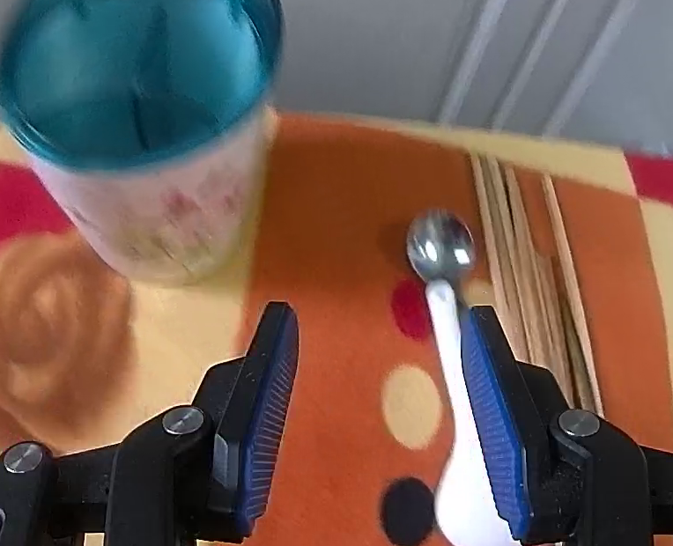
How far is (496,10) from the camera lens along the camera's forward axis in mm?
523

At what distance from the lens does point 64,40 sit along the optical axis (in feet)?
0.678

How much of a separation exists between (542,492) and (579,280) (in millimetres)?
267

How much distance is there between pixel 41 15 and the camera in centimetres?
19.3

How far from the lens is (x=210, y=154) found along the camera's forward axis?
0.185 metres

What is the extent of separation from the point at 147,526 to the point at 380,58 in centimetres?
59.8

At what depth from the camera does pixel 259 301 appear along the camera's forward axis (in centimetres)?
27.9

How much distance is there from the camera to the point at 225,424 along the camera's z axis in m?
0.085

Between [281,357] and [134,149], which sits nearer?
[281,357]

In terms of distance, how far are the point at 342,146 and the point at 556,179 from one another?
0.487 feet

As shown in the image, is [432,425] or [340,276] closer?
[432,425]

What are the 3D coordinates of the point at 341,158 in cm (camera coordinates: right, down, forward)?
(0.3, -7.1, 33.0)

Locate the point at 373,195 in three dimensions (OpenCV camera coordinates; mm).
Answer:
(22, -46, 320)

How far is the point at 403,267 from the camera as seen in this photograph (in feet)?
0.984

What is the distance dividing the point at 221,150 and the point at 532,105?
58.7cm

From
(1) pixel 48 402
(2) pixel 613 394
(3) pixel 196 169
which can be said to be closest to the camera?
(3) pixel 196 169

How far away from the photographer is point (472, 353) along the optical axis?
0.110m

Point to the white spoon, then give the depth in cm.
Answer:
(453,411), 26.4 cm
